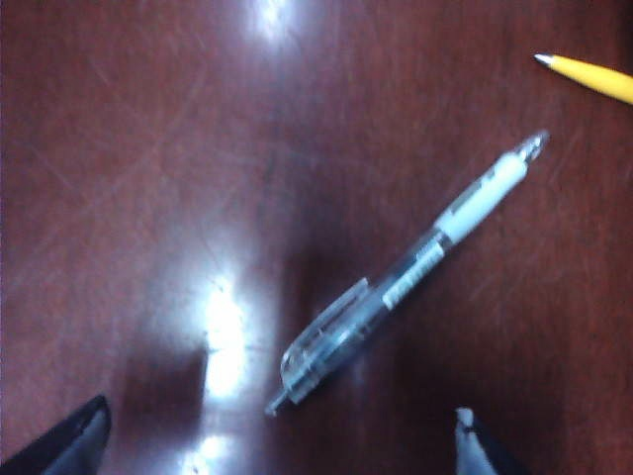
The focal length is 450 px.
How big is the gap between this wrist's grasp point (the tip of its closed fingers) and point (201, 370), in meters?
0.075

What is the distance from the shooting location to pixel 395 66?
0.179 metres

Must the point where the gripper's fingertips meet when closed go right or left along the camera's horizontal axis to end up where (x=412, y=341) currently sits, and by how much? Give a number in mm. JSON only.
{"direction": "right", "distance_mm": 42}

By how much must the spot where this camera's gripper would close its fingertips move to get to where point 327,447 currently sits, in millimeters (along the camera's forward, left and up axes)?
(64, -10, -36)

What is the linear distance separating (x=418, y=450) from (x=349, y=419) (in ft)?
0.088

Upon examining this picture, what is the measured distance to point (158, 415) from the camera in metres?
0.158

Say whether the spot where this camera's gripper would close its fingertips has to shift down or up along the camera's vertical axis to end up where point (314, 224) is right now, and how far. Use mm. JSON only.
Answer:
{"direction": "up", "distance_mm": 43}

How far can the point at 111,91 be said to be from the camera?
17.2 centimetres

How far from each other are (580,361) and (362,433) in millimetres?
84

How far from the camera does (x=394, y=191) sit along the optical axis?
0.566 feet

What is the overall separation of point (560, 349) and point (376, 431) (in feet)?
0.244

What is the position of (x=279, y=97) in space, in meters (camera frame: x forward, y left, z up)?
(0.175, 0.018, 0.055)

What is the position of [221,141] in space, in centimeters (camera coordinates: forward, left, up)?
(17.2, 4.0, 3.7)

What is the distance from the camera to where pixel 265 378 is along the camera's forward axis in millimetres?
161

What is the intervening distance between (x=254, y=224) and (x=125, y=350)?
64 mm

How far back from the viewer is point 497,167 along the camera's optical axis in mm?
167

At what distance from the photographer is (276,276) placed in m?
0.166

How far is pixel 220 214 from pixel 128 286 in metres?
0.042

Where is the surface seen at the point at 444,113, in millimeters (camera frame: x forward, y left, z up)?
(178, -47, 49)

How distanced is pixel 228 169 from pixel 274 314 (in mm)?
57

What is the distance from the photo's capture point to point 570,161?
6.97 inches

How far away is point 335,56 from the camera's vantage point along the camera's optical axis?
0.178m
